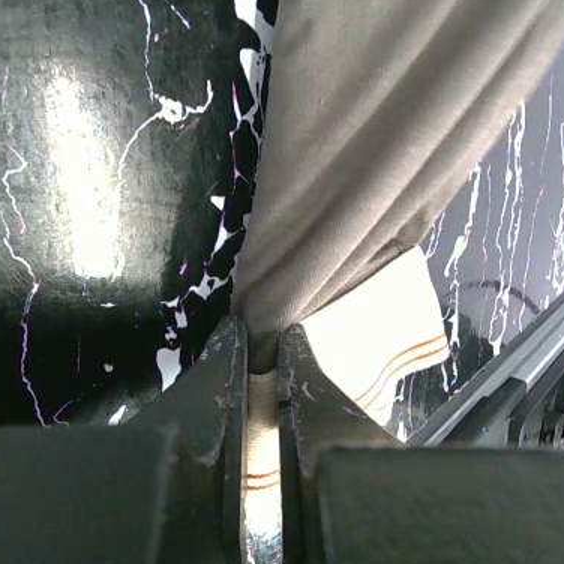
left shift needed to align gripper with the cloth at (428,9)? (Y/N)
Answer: N
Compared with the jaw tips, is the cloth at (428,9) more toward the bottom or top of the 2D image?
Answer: top
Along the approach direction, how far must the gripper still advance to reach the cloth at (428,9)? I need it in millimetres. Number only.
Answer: 81
